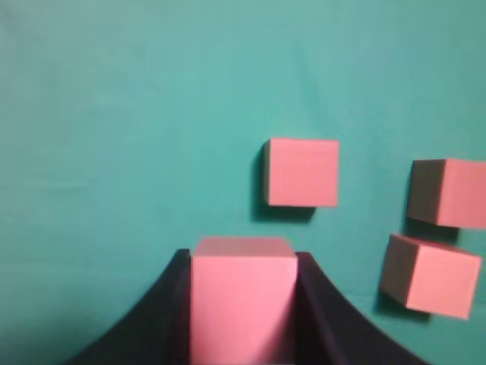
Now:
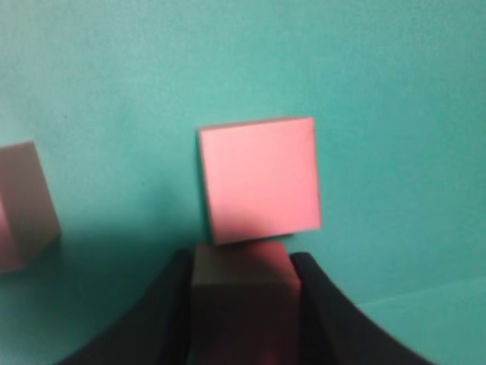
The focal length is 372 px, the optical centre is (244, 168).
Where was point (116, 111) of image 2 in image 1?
[374, 141]
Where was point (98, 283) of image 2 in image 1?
[333, 239]
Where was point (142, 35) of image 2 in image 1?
[400, 104]
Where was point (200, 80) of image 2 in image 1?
[425, 135]
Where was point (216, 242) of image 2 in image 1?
[439, 222]
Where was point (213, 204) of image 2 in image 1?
[444, 200]
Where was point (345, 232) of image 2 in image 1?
out of view
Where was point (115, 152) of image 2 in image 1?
[366, 164]
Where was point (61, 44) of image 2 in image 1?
[357, 100]
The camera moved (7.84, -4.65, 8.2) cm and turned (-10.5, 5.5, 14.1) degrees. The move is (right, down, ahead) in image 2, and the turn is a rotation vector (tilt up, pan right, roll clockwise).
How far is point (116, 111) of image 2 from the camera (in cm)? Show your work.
In image 1: (374, 141)
Lens distortion: small
Corrected for the turn = (374, 141) rotated by (10.5, -5.5, -14.1) degrees = (321, 46)
Parallax in x = 321 - 116 = 205 px
Pixels from centre = 321 - 244 = 77 px
Depth = (focal length * move right - pixels from centre * move ahead) / parallax = (372 * 7.84 - 77 * 8.2) / 205 = (2916.48 - 631.4) / 205 = 2285.08 / 205 = 11.1 cm
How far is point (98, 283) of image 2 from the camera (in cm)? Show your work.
In image 1: (333, 239)
Lens distortion: small
Corrected for the turn = (333, 239) rotated by (10.5, -5.5, -14.1) degrees = (301, 151)
Parallax in x = 301 - 98 = 203 px
Pixels from centre = 301 - 244 = 57 px
Depth = (focal length * move right - pixels from centre * move ahead) / parallax = (372 * 7.84 - 57 * 8.2) / 203 = (2916.48 - 467.4) / 203 = 2449.08 / 203 = 12.1 cm
